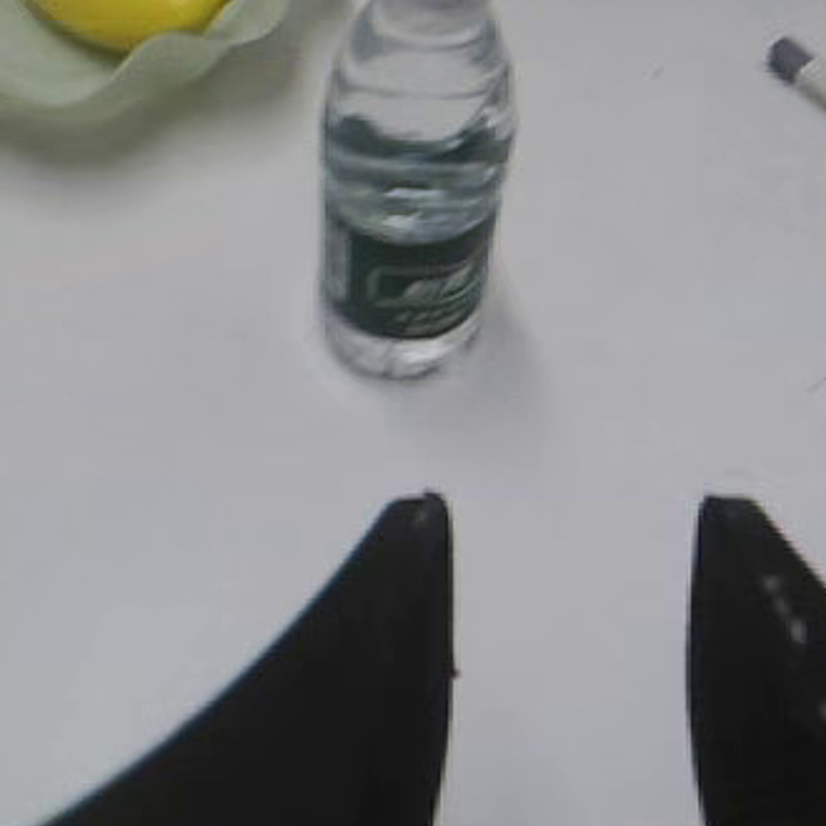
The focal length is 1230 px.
[request] Camera distance of the banana seen at (111, 1)?
[reply] ~48.1 cm
[request] How far would my fingertips travel in a straight line to get to the bottle seen at (419, 131)?
[reply] ~23.3 cm
[request] distance left right from fingers to the banana seen at (111, 1)?
[reply] 17.3 cm to the left
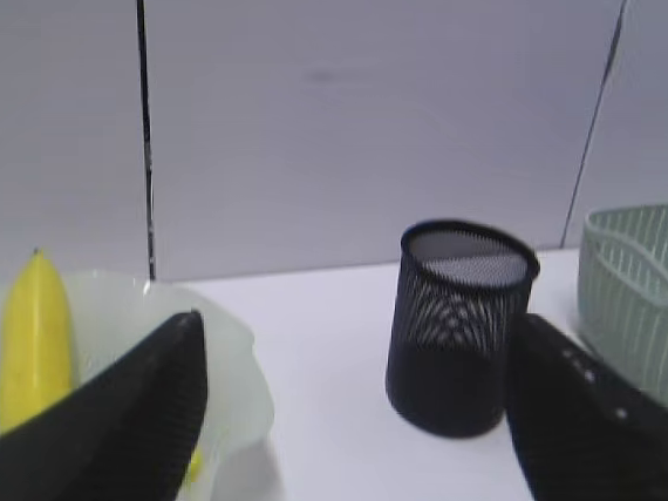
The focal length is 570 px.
[request] Camera distance of the banana seen at (34, 365)?
[reply] ~30.2 cm
[request] distance left right from fingers to the banana seen at (34, 365)?
[reply] 16.3 cm to the left
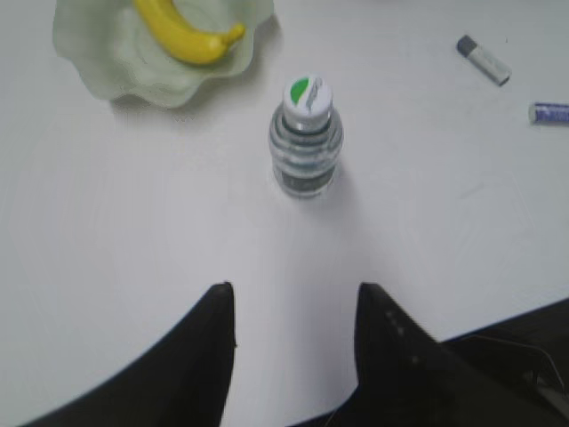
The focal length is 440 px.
[request] Camera distance of the bottle seen at (307, 131)?
[reply] ~29.4 cm
[request] distance left right from fingers to the banana seen at (190, 44)?
[reply] 9.8 cm to the left
